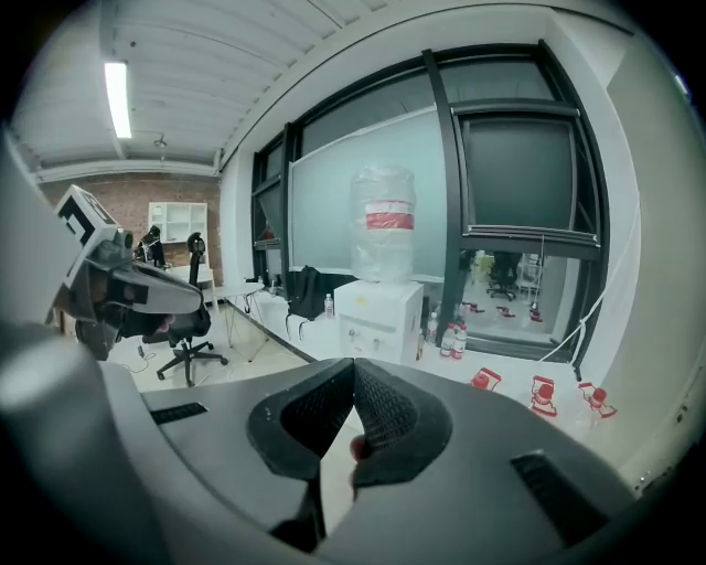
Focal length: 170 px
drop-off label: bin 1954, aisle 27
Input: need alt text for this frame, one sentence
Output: Fisheye view over a gripper's closed jaws toward a room with big dark-framed windows and items along the sill.
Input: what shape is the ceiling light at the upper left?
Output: It's a long, narrow rectangle.
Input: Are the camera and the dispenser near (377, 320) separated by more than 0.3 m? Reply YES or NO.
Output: YES.
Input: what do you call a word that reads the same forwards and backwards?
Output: a palindrome
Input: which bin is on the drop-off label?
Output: bin 1954
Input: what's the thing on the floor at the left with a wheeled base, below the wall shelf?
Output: an office chair
